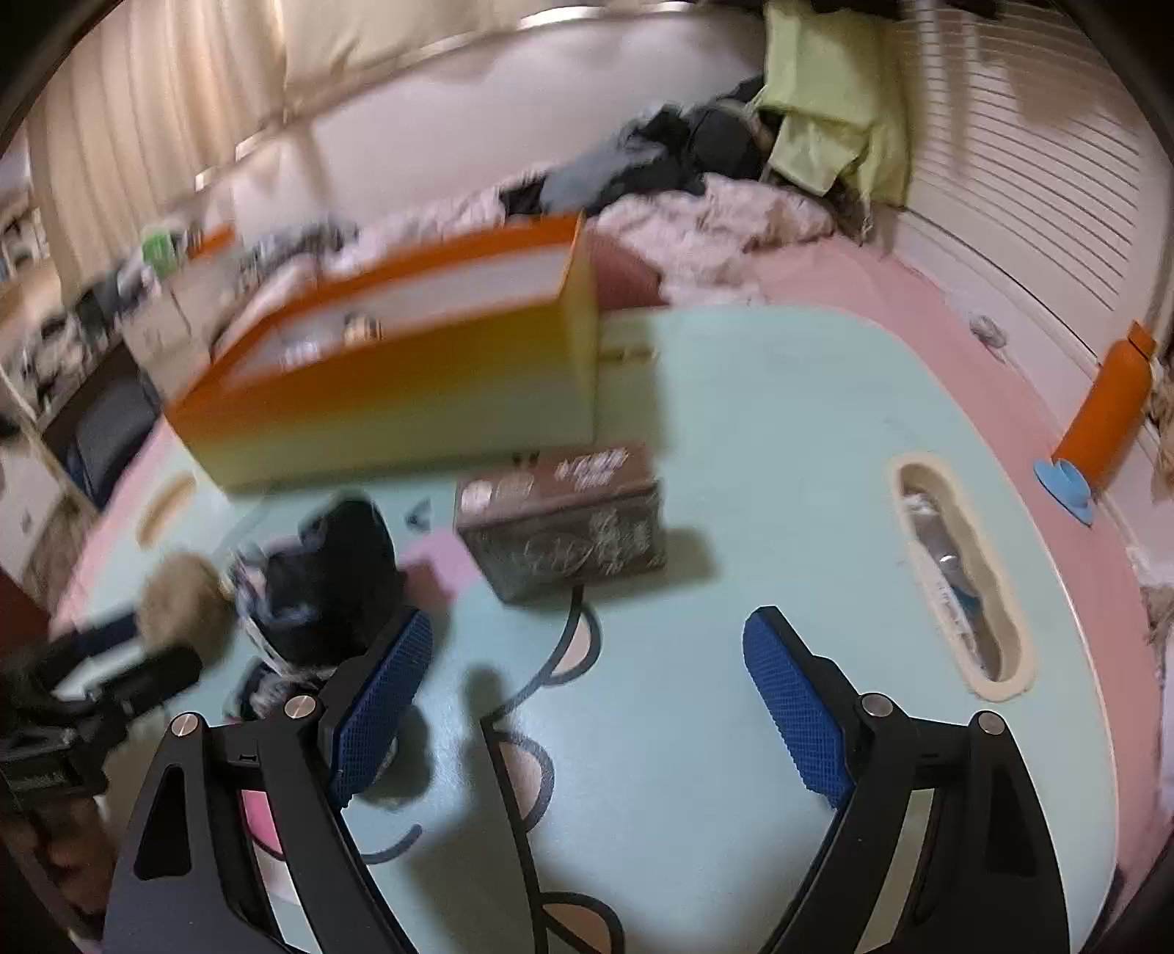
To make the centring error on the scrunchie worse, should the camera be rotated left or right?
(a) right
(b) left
a
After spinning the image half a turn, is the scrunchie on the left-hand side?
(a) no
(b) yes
a
